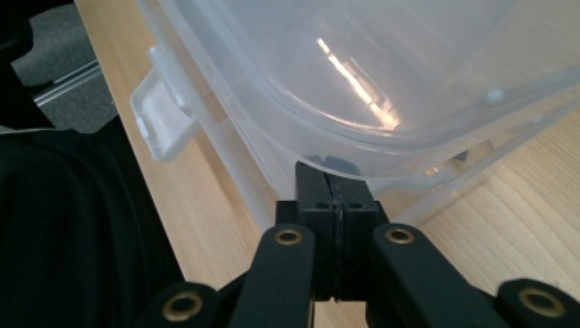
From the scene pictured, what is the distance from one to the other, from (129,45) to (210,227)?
0.827 feet

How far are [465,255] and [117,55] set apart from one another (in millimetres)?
401

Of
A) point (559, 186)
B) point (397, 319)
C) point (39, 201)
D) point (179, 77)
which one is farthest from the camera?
point (39, 201)

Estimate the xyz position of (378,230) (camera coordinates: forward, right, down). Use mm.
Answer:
(72, 19, 14)

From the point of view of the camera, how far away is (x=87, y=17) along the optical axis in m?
0.421

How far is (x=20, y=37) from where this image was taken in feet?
1.212

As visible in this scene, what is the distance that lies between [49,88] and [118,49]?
45.53 inches

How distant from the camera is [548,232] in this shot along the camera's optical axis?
228 mm

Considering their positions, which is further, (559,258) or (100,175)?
(100,175)

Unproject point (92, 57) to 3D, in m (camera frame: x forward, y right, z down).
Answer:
(1.306, -0.775, -0.419)

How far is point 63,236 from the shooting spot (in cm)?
26.5

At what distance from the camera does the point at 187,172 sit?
29.9 cm

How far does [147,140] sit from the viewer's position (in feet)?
0.771

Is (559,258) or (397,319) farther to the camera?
(559,258)

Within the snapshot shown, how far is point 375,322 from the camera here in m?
0.072

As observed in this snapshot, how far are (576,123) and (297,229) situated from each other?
0.958ft

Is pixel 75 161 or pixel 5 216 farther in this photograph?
pixel 75 161

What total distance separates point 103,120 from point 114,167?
3.255 ft

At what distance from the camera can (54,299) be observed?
0.238 metres

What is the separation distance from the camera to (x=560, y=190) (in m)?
0.237

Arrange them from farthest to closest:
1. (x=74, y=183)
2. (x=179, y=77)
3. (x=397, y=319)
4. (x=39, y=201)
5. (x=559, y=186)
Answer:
(x=74, y=183), (x=39, y=201), (x=559, y=186), (x=179, y=77), (x=397, y=319)

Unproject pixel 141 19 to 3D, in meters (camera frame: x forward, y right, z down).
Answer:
(0.401, -0.180, -0.175)

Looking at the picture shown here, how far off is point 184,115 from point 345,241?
0.176 m
